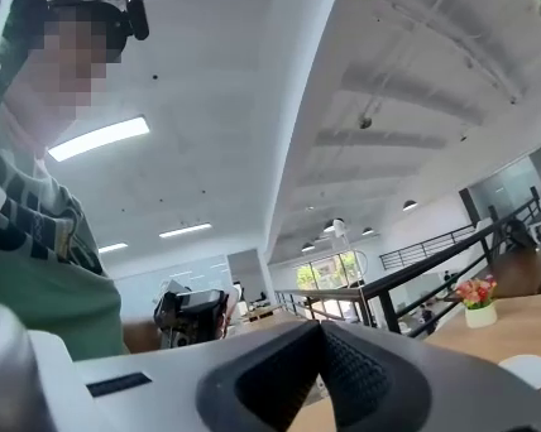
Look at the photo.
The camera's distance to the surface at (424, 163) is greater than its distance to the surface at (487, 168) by 210 centimetres.
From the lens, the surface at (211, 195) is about 497 centimetres away.
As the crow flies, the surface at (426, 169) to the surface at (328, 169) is 391 centimetres.
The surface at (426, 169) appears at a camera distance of 521 centimetres.
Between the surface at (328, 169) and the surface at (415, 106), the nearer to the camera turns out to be the surface at (415, 106).
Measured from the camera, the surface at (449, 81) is 214 centimetres away.
